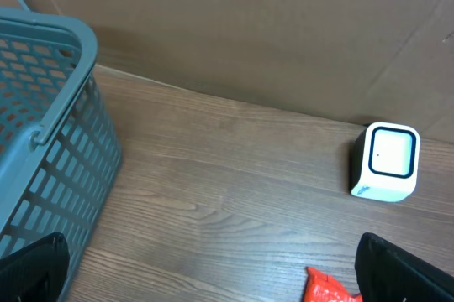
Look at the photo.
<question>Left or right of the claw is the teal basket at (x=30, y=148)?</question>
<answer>Left</answer>
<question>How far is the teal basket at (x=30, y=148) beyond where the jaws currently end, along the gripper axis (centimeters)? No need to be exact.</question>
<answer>18 cm</answer>
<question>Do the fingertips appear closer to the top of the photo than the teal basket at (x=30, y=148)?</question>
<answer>No</answer>
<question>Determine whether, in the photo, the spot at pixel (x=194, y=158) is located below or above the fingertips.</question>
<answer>Above</answer>
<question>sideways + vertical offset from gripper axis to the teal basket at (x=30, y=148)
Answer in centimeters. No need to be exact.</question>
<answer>Left 18 cm, then down 5 cm</answer>
